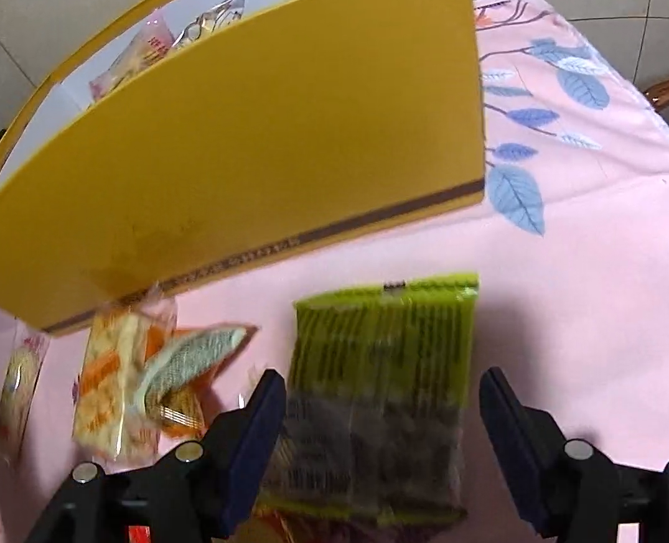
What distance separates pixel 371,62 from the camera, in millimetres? The camera is 105 mm from pixel 371,62.
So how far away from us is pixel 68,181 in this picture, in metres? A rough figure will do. Looks like 0.12 m.
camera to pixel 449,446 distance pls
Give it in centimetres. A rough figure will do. That's 12 cm.
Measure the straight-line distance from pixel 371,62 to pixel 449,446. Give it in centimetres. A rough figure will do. Around 13 cm, point to point.
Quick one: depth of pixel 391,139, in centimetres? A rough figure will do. That's 13 cm.
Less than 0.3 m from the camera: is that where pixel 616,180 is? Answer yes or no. yes
